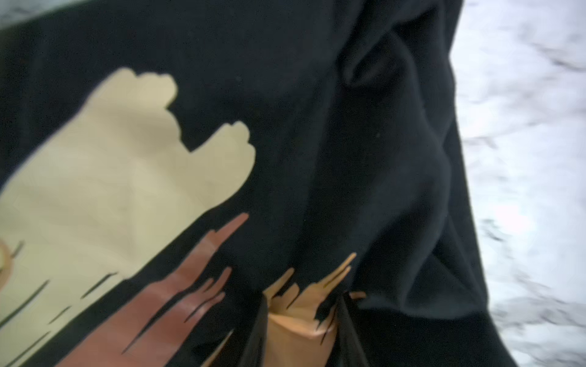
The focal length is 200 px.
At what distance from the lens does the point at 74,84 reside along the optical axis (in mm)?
62

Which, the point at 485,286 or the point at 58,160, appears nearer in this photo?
the point at 58,160

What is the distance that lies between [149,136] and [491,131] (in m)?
0.126

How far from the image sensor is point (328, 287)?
0.084 m

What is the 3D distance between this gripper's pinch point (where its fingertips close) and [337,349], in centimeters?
2.2

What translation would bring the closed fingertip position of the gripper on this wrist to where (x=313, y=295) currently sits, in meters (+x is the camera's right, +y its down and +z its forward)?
(0.006, -0.009, -0.011)

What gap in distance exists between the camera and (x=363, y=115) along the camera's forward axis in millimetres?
78

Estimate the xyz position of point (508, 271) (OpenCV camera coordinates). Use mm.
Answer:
(91, 34, 89)

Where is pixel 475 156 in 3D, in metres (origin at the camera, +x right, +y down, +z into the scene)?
(0.071, -0.012, 0.082)

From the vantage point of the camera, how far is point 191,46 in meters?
0.065

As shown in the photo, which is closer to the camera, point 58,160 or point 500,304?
point 58,160

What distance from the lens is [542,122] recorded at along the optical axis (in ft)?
0.260

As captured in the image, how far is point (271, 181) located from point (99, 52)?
6.4cm

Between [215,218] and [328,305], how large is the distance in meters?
0.056

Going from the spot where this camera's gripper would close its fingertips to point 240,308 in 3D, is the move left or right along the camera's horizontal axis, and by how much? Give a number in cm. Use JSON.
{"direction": "left", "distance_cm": 2.4}

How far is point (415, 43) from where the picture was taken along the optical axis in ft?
0.246

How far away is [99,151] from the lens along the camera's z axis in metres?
0.065

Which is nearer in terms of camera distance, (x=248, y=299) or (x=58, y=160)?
(x=58, y=160)

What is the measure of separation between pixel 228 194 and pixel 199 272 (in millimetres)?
31

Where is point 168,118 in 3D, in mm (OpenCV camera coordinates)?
(-44, -21, 68)

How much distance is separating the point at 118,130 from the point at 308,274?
0.082m

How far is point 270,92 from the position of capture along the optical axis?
7.2cm

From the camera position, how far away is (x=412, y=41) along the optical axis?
75 millimetres
